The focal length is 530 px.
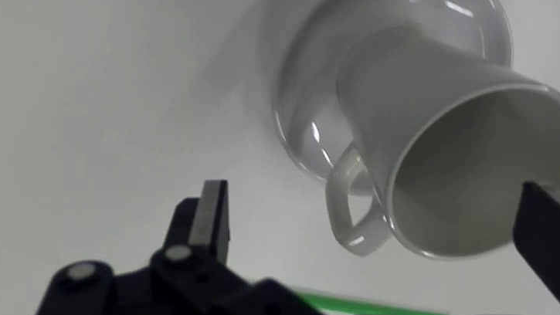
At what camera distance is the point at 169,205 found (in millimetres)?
333

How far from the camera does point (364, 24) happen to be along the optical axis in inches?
11.71

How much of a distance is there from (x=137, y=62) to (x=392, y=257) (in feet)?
0.760

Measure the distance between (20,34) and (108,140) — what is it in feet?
0.243

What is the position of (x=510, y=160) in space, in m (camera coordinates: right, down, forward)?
(0.112, 0.001, 0.260)

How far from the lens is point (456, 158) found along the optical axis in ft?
0.925

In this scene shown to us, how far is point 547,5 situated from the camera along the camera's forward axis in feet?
1.045

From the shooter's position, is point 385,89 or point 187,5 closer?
point 385,89

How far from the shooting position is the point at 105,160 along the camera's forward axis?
12.15 inches

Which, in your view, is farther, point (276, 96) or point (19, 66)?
point (276, 96)

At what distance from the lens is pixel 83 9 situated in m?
0.264

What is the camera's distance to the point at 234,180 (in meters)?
0.334

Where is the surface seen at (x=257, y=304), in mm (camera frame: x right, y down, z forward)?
(-4, 25, 92)

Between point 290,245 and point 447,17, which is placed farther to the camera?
point 290,245

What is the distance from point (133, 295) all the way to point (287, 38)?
211 mm

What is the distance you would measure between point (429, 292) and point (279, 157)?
0.594ft

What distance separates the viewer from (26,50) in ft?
0.881
